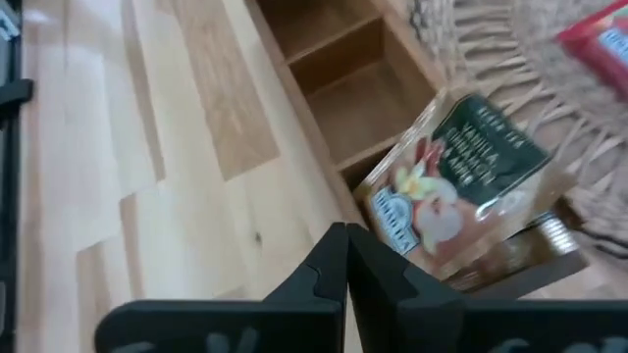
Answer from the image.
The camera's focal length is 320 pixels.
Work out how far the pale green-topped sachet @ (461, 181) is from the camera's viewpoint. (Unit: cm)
12.5 centimeters
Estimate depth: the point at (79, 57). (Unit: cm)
31.9 centimeters
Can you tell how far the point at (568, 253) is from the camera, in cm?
11.9 centimeters
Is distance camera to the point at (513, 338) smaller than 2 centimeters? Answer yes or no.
no
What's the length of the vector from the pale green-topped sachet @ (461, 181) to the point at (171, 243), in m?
0.193 meters
